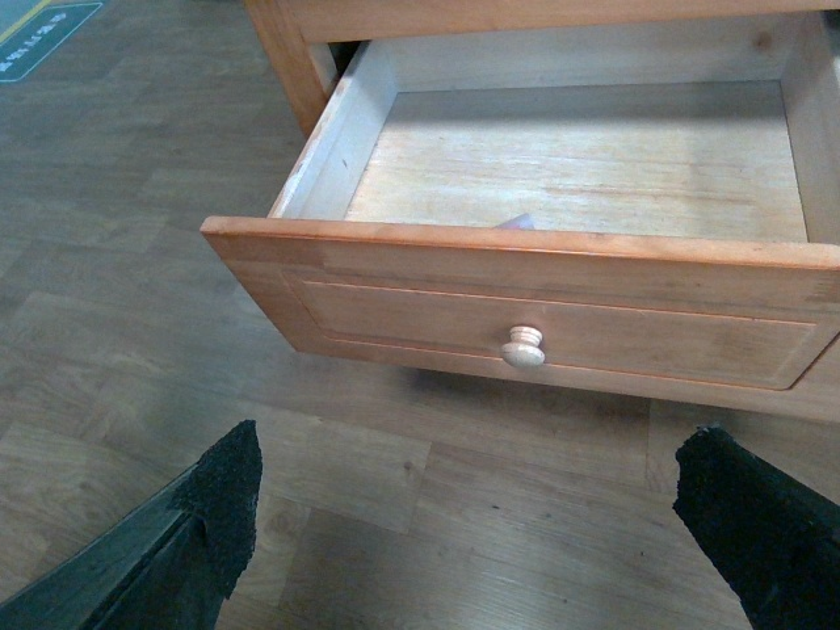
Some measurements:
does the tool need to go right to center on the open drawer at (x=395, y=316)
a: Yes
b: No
b
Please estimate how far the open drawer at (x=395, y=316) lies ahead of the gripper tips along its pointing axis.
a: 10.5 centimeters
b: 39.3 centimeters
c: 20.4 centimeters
c
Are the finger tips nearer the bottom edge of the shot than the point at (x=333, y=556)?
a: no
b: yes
a
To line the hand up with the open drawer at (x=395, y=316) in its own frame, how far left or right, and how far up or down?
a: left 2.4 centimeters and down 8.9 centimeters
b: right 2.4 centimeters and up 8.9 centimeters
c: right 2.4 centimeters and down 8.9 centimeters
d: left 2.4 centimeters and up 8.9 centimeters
a
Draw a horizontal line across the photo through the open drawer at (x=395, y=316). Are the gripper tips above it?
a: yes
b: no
b
